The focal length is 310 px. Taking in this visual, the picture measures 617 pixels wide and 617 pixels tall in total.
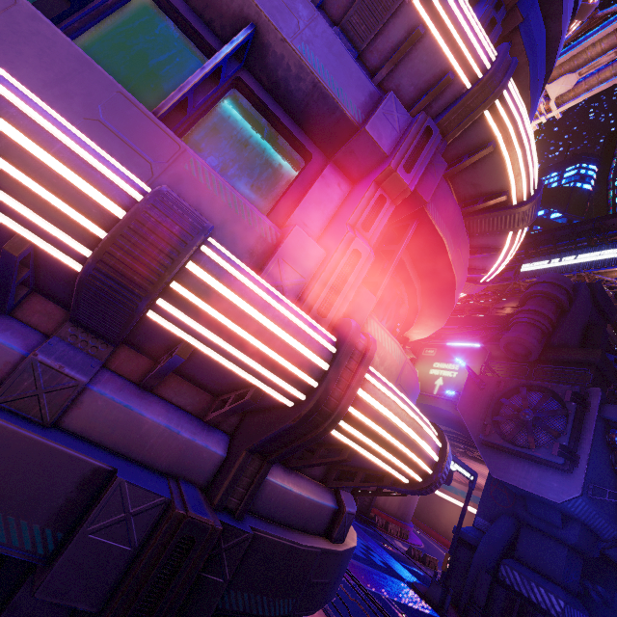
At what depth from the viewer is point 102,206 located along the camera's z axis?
6.04 ft

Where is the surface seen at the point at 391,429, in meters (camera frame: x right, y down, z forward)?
(0.78, 1.13, 2.88)

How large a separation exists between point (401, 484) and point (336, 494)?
829 mm

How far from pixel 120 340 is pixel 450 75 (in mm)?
4994

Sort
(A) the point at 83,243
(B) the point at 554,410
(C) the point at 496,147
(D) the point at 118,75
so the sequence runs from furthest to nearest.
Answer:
(B) the point at 554,410 → (C) the point at 496,147 → (D) the point at 118,75 → (A) the point at 83,243

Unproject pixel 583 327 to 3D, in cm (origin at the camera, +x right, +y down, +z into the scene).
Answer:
(2290, 156, 2567)

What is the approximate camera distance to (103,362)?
8.37 feet

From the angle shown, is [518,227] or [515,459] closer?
[518,227]

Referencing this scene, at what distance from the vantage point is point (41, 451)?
6.72 feet

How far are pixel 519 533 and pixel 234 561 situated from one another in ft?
79.6

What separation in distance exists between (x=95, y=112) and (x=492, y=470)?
2200cm

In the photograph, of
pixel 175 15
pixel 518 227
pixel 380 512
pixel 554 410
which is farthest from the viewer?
pixel 380 512

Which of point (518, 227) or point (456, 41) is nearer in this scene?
point (456, 41)

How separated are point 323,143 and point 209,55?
1551mm

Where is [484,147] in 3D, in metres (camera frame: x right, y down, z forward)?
(2.62, -2.41, 4.60)

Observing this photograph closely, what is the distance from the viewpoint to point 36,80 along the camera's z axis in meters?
2.16

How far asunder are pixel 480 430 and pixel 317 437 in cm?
2090

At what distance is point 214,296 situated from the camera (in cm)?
213

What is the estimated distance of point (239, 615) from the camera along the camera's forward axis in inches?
104

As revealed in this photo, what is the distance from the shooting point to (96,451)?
2312mm

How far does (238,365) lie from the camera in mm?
2348

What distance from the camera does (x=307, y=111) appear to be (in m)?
3.65

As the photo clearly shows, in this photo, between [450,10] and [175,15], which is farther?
[450,10]
